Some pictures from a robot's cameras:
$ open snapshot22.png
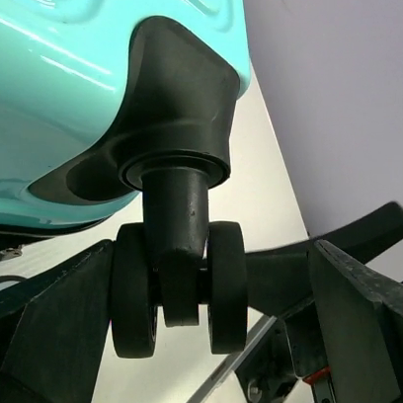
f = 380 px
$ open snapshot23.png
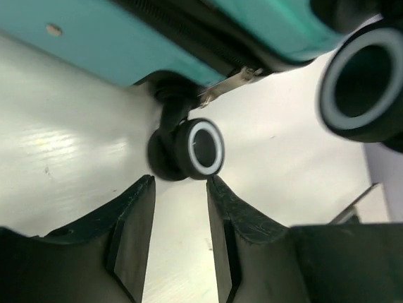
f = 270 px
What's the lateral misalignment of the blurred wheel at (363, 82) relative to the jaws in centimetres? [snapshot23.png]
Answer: 9.4 to the right
